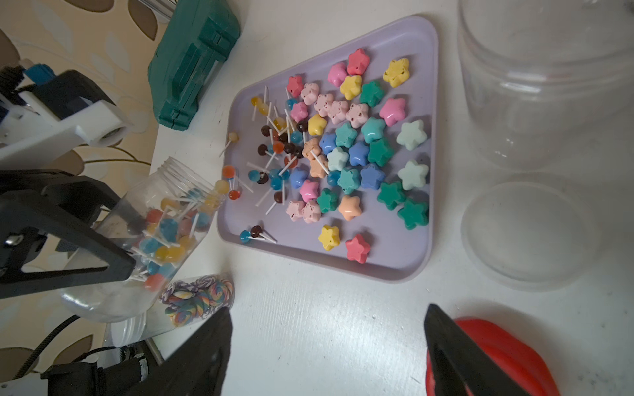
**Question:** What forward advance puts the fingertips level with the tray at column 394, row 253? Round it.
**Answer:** 9 cm

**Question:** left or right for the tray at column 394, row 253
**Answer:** Right

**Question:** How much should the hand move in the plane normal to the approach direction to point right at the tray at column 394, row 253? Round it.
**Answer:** Right: 6 cm / down: 4 cm

